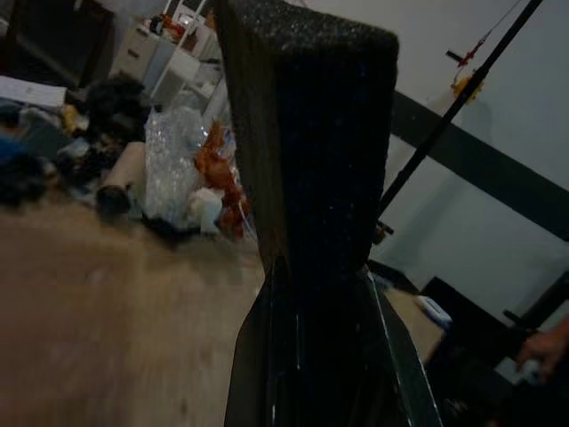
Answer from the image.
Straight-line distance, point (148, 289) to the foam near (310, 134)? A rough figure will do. 27 centimetres.
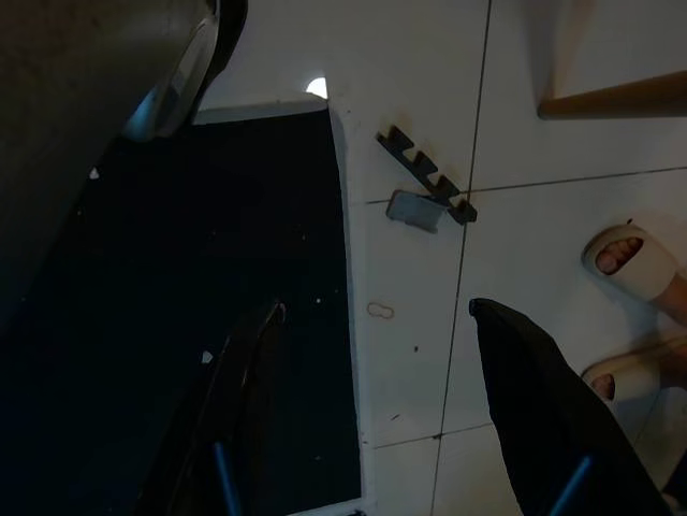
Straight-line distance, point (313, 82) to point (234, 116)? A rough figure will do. 11 centimetres.
